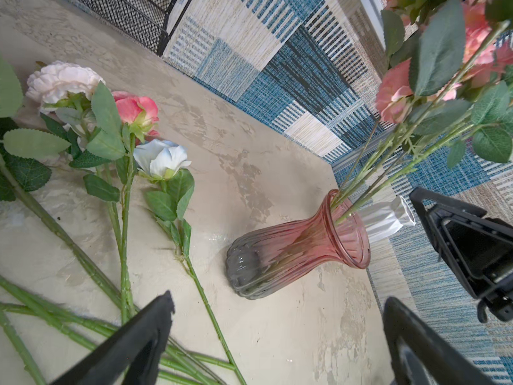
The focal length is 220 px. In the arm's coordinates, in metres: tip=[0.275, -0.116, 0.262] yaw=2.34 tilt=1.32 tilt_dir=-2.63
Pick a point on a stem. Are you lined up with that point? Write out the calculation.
Stem: at (186, 258)
Where the gripper would land, going straight down: (107, 363)
Gap right in the image ~ 0.047 m
Gap up in the image ~ 0.119 m
Image right, in the arm's axes = (cos(yaw), sin(yaw)) = (cos(2.34), sin(2.34)) = (-0.696, 0.718)
Image up, in the arm's axes = (-sin(yaw), cos(yaw)) = (-0.718, -0.696)
Move = gap right * image right + gap up * image up = 0.047 * (-0.696, 0.718) + 0.119 * (-0.718, -0.696) = (-0.118, -0.049) m
New position = tip + move = (0.275, -0.116) + (-0.118, -0.049) = (0.157, -0.165) m
Distance to move = sqrt((-0.118)**2 + (-0.049)**2) = 0.128 m
Lined up (within 0.02 m)? 0.128 >= 0.02, so no
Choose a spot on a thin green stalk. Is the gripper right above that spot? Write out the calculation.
Thin green stalk: at (32, 369)
Where the gripper would land, going straight down: (107, 363)
Gap right in the image ~ -0.055 m
Gap up in the image ~ -0.007 m
Image right, in the arm's axes = (cos(yaw), sin(yaw)) = (cos(2.34), sin(2.34)) = (-0.696, 0.718)
Image up, in the arm's axes = (-sin(yaw), cos(yaw)) = (-0.718, -0.696)
Move = gap right * image right + gap up * image up = -0.055 * (-0.696, 0.718) + (-0.007) * (-0.718, -0.696) = (0.043, -0.035) m
New position = tip + move = (0.275, -0.116) + (0.043, -0.035) = (0.318, -0.151) m
Distance to move = sqrt(0.043**2 + (-0.035)**2) = 0.055 m
Lined up (within 0.02 m)? 0.055 >= 0.02, so no
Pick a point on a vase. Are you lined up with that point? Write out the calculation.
Vase: at (278, 253)
Where the gripper would land, going straight down: (107, 363)
Gap right in the image ~ 0.135 m
Gap up in the image ~ 0.120 m
Image right, in the arm's axes = (cos(yaw), sin(yaw)) = (cos(2.34), sin(2.34)) = (-0.696, 0.718)
Image up, in the arm's axes = (-sin(yaw), cos(yaw)) = (-0.718, -0.696)
Move = gap right * image right + gap up * image up = 0.135 * (-0.696, 0.718) + 0.120 * (-0.718, -0.696) = (-0.180, 0.013) m
New position = tip + move = (0.275, -0.116) + (-0.180, 0.013) = (0.095, -0.103) m
Distance to move = sqrt((-0.180)**2 + 0.013**2) = 0.180 m
Lined up (within 0.02 m)? 0.180 >= 0.02, so no
